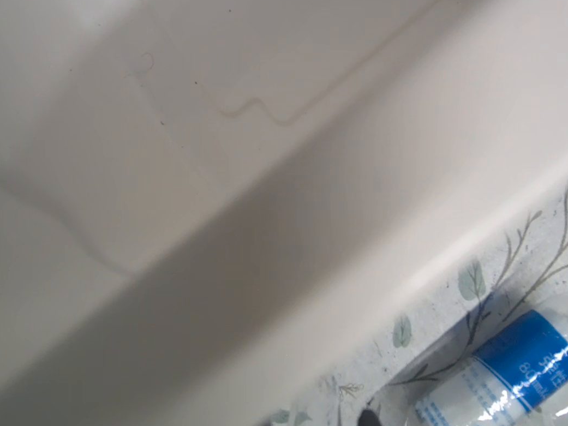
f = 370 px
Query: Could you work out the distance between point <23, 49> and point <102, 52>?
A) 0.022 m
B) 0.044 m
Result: B)
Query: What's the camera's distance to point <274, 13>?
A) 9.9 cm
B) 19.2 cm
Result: B)
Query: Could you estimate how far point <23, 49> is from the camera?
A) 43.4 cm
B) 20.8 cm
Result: B)
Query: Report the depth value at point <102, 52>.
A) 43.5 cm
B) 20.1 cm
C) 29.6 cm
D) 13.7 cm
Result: B)
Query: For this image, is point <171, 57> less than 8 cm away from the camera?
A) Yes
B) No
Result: B)
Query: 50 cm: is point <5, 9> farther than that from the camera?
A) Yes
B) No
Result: B)
